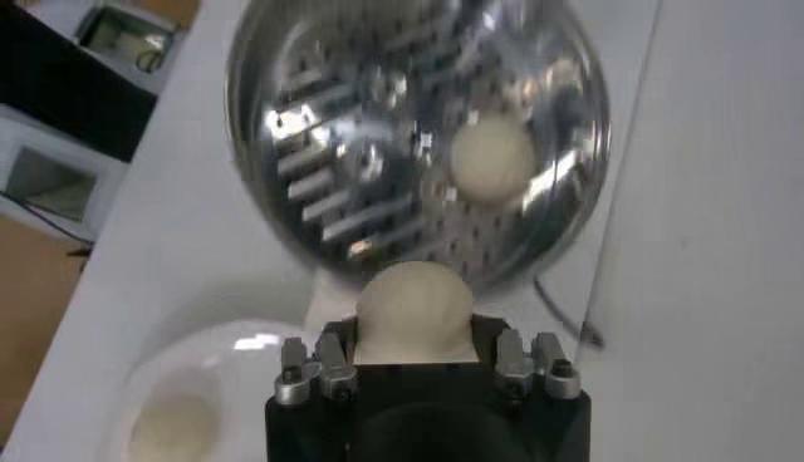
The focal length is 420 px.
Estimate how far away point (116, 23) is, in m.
1.034
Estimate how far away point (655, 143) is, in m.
0.565
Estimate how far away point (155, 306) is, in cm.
46.1
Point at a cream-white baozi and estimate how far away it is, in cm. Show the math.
Pixel: (415, 314)
Edges: (357, 312), (471, 312)
Apparent size = 471 - 357 = 114 px
Physical size ≈ 6.2 cm
Distance = focal length · physical size / apparent size = 420 · 6.2 / 114 = 22.8 cm
